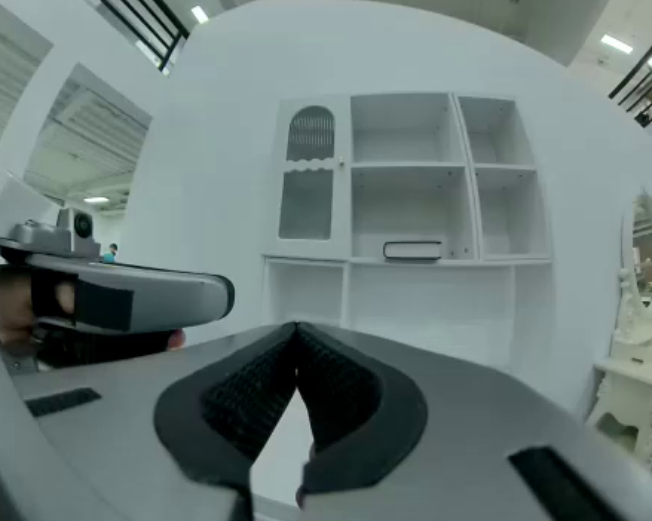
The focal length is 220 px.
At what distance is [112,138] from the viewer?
173.8 cm

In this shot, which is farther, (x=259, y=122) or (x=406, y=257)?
(x=259, y=122)

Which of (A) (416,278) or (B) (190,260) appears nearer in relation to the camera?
(A) (416,278)

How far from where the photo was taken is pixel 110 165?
7.801ft

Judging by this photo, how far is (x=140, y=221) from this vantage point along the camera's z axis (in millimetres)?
1245

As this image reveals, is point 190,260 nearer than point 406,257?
No

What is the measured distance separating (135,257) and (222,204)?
0.80 meters

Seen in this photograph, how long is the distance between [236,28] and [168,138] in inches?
48.26

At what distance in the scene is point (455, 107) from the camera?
0.66m

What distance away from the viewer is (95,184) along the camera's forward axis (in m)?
2.95

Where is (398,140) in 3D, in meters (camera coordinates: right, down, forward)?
(0.353, -0.545, 0.932)

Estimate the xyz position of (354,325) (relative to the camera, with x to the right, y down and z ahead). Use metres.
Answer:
(0.119, 0.274, 0.950)

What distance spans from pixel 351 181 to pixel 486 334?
32.83 inches

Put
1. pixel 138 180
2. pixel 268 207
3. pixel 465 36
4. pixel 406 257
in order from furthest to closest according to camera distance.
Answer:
1. pixel 138 180
2. pixel 465 36
3. pixel 268 207
4. pixel 406 257

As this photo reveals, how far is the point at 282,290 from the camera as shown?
3.030ft

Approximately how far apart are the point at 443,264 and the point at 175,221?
137.8 cm

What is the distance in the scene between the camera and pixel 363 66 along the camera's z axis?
3.181 feet

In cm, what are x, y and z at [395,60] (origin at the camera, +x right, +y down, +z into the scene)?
(43.2, -109.4, 93.6)

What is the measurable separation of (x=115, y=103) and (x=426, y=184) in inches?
94.06

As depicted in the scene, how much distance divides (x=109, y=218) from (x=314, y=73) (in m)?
6.02

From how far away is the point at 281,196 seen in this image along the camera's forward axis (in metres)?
0.75

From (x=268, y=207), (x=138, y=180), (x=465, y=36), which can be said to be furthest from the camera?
(x=138, y=180)

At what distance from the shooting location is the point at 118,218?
3908mm
